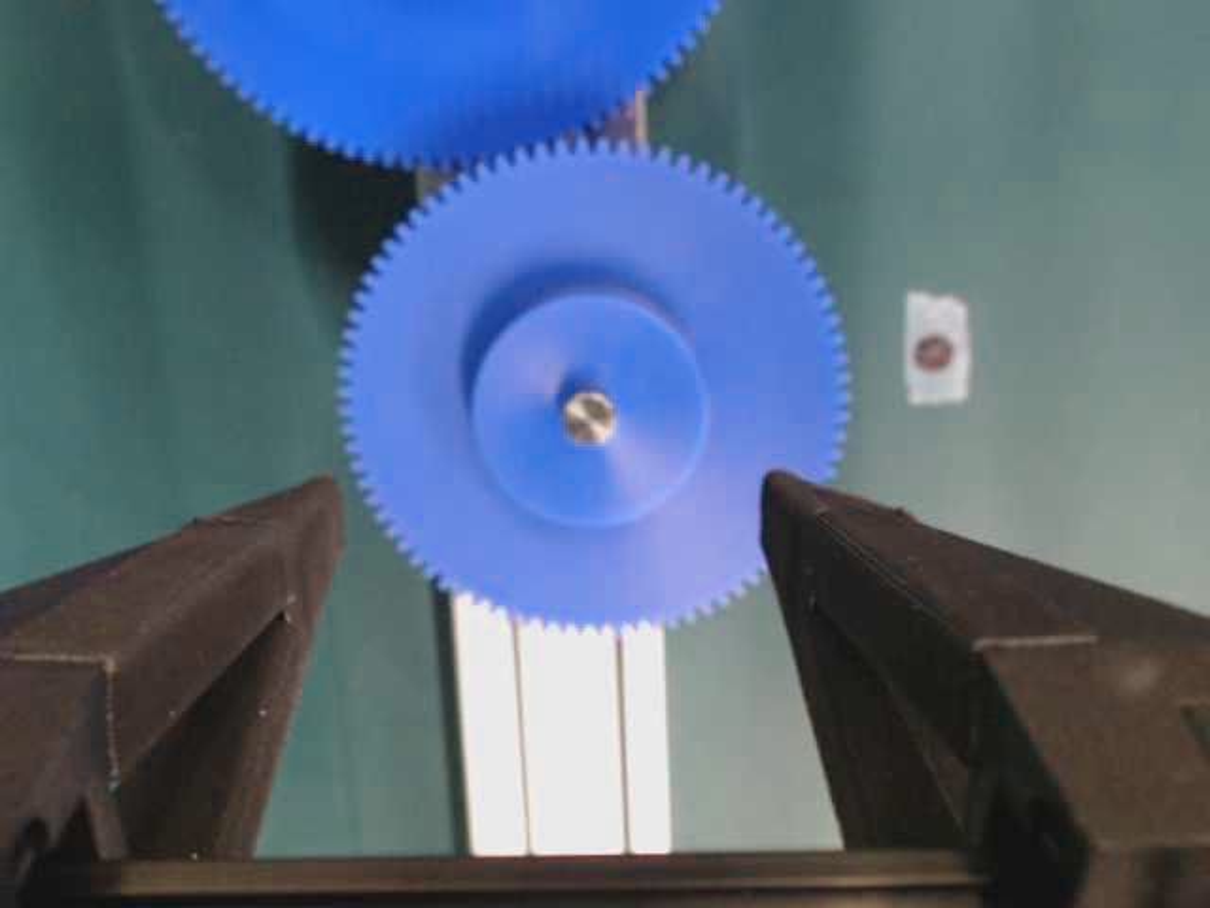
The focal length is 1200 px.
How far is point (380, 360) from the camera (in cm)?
29.5
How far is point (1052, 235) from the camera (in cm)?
35.0
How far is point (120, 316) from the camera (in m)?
0.37
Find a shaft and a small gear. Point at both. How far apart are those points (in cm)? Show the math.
Shaft: pixel (588, 415), depth ~ 28.1 cm
Small gear: pixel (592, 303), depth ~ 27.9 cm
Offset across the image ~ 2.6 cm
Depth offset = 28.1 - 27.9 = 0.2 cm
Distance = sqrt(offset across the image**2 + depth offset**2) = sqrt(2.6**2 + 0.2**2) = 2.6 cm
